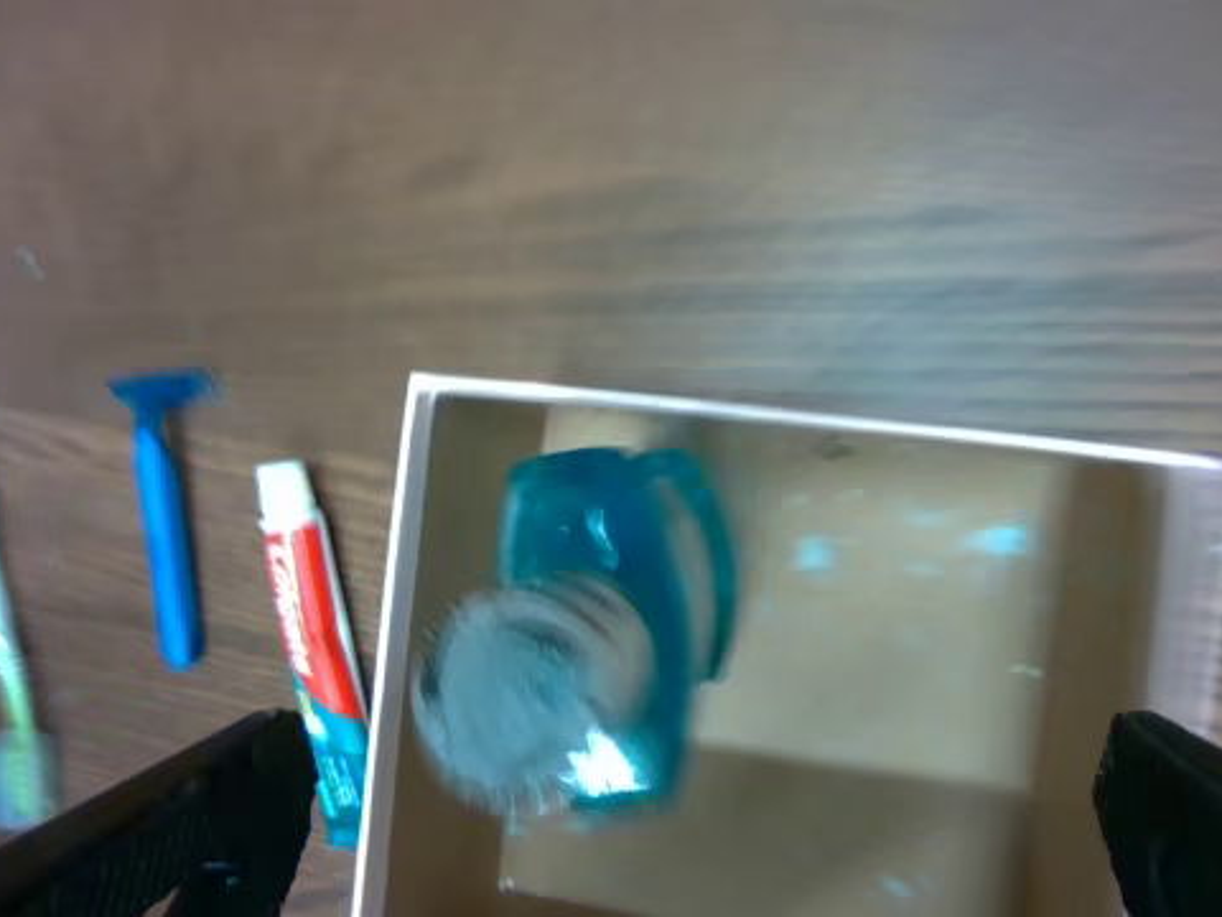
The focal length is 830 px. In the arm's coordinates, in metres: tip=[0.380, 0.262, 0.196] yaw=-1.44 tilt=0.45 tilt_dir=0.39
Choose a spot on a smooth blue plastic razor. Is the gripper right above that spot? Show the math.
Smooth blue plastic razor: at (154, 393)
Where the gripper would land: (763, 557)
Error right in the image ≈ -0.231 m
Error up in the image ≈ 0.059 m
Image right, in the arm's axes = (cos(yaw), sin(yaw)) = (cos(-1.44), sin(-1.44)) = (0.130, -0.991)
Image up, in the arm's axes = (-sin(yaw), cos(yaw)) = (0.991, 0.130)
Move = error right * image right + error up * image up = -0.231 * (0.130, -0.991) + 0.059 * (0.991, 0.130) = (0.028, 0.237) m
New position = tip + move = (0.380, 0.262) + (0.028, 0.237) = (0.408, 0.499) m
Distance to move = sqrt(0.028^2 + 0.237^2) = 0.239 m
Lined up (within 0.02 m)? 0.239 >= 0.02, so no
